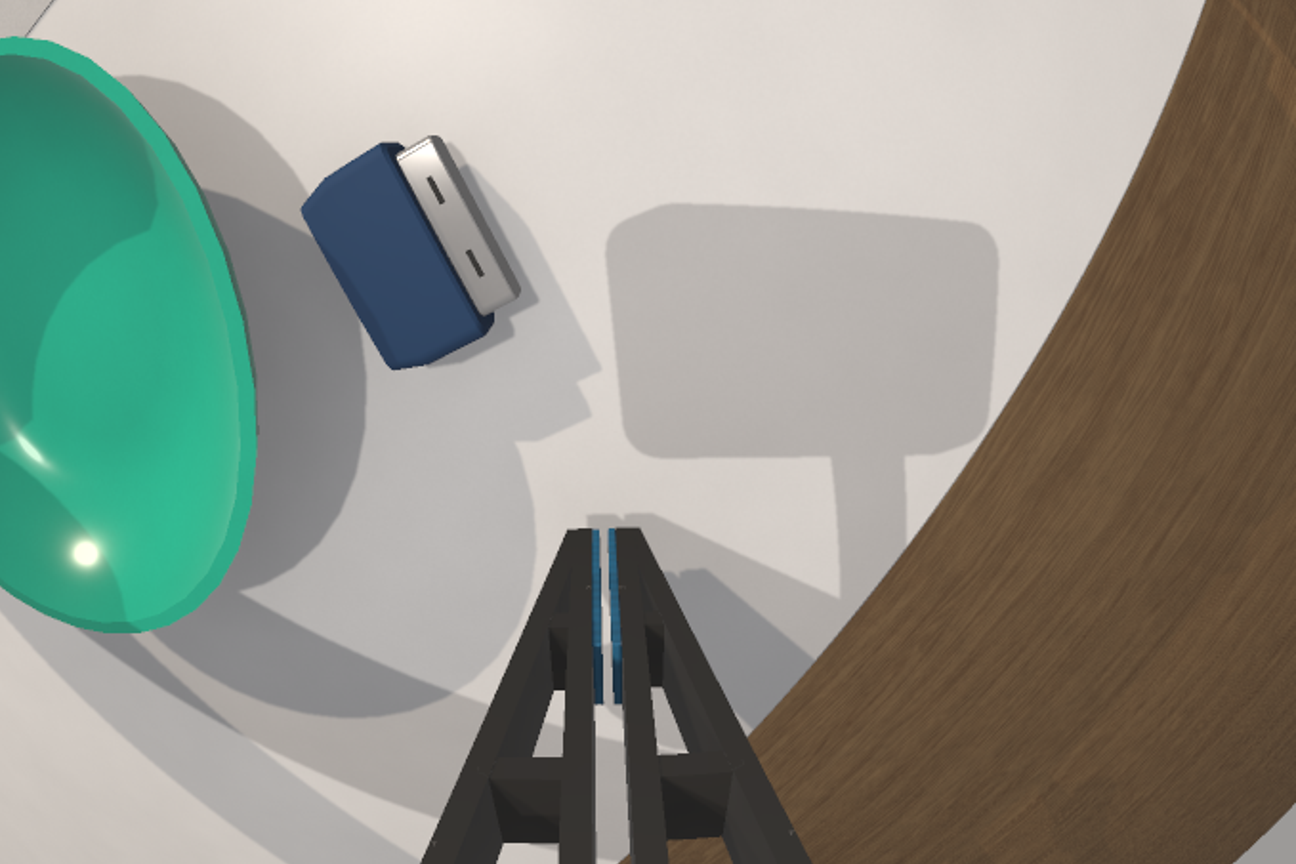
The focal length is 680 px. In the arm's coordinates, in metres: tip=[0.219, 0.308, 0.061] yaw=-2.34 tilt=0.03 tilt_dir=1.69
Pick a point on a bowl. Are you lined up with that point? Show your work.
Bowl: at (77, 344)
Going straight down, the gripper lands at: (604, 526)
Offset right in the image ≈ -0.111 m
Offset up in the image ≈ 0.043 m
Image right, in the arm's axes = (cos(yaw), sin(yaw)) = (cos(-2.34), sin(-2.34)) = (-0.696, -0.718)
Image up, in the arm's axes = (-sin(yaw), cos(yaw)) = (0.718, -0.696)
Move = offset right × image right + offset up × image up = -0.111 × (-0.696, -0.718) + 0.043 × (0.718, -0.696) = (0.108, 0.050) m
Target = tip + move = (0.219, 0.308) + (0.108, 0.050) = (0.327, 0.358) m
Length of the move = √(0.108² + 0.050²) = 0.119 m
Lined up (within 0.02 m)? 0.119 ≥ 0.02, so no
